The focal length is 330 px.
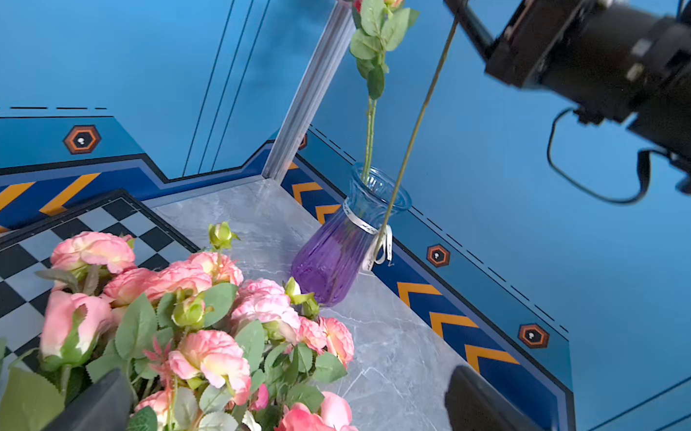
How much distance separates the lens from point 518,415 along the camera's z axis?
0.278 feet

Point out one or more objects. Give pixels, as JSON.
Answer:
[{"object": "purple glass vase", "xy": [334, 256]}]

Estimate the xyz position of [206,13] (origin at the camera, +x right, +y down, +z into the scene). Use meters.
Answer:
(-0.196, -0.268, 0.424)

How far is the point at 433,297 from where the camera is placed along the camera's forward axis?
0.730 meters

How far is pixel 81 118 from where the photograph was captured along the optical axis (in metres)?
0.366

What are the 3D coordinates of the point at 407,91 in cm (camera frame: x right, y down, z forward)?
(11.6, -23.0, 66.1)

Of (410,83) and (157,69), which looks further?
(410,83)

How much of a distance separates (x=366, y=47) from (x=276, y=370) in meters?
0.410

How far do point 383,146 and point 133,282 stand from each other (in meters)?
0.537

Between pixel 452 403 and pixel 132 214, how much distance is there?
1.568ft

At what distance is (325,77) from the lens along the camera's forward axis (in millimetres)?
711

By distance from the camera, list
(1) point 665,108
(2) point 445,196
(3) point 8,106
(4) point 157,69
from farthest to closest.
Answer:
1. (2) point 445,196
2. (4) point 157,69
3. (3) point 8,106
4. (1) point 665,108

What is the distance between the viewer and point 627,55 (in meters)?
0.220

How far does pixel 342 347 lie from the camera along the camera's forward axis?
0.458 m

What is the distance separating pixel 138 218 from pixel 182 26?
0.858 ft

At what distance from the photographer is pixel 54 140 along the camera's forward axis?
1.164 ft

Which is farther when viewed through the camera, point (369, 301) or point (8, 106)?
point (369, 301)

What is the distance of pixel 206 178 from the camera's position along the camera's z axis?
25.68 inches
